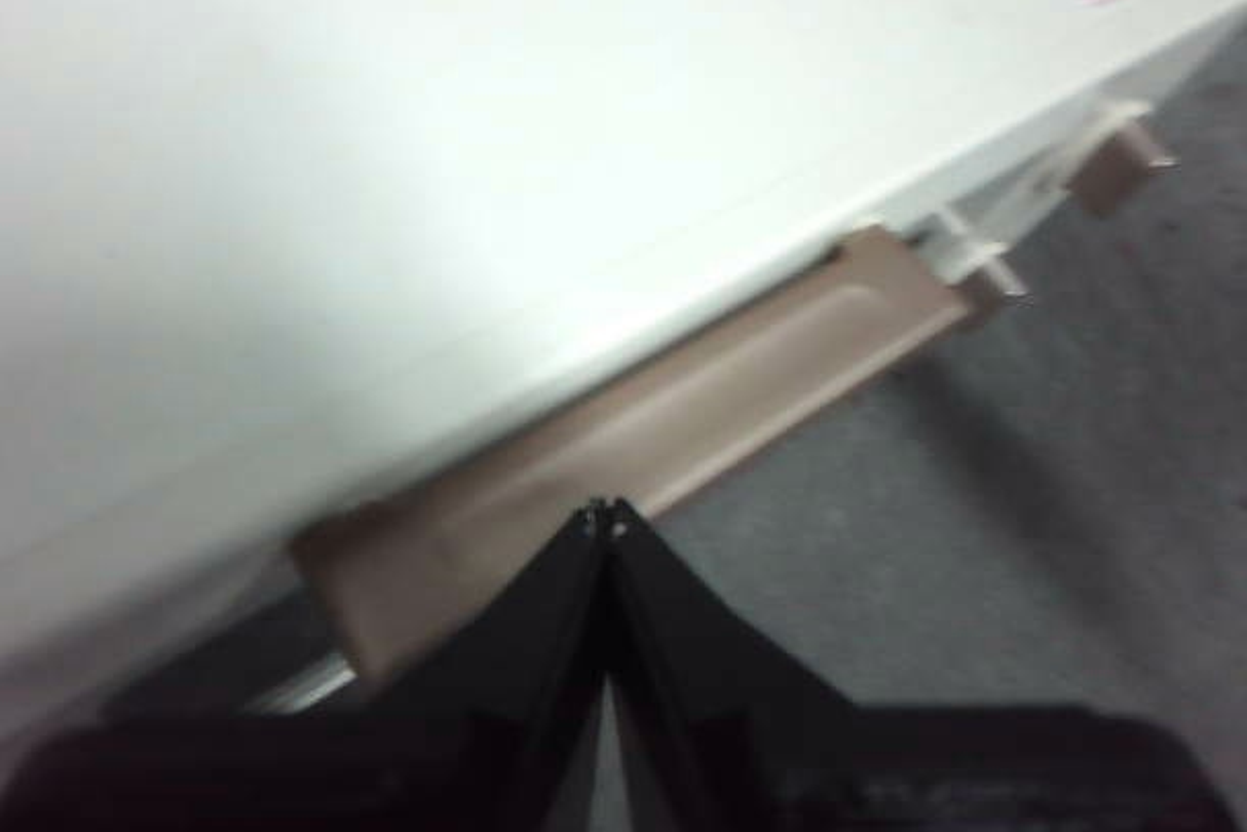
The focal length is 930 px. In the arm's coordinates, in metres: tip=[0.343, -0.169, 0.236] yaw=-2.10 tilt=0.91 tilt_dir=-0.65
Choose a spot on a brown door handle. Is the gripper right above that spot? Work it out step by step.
Brown door handle: at (650, 436)
Spot straight below the gripper: (591, 606)
Offset right in the picture ≈ 0.011 m
Offset up in the picture ≈ 0.032 m
Picture right, in the arm's axes = (cos(yaw), sin(yaw)) = (cos(-2.10), sin(-2.10)) = (-0.505, -0.863)
Picture up, in the arm's axes = (-sin(yaw), cos(yaw)) = (0.863, -0.505)
Move = offset right × picture right + offset up × picture up = 0.011 × (-0.505, -0.863) + 0.032 × (0.863, -0.505) = (0.022, -0.026) m
Goal = tip + move = (0.343, -0.169) + (0.022, -0.026) = (0.365, -0.195) m
Distance to move = √(0.022² + (-0.026)²) = 0.034 m
Lined up (within 0.02 m)? 0.034 ≥ 0.02, so no
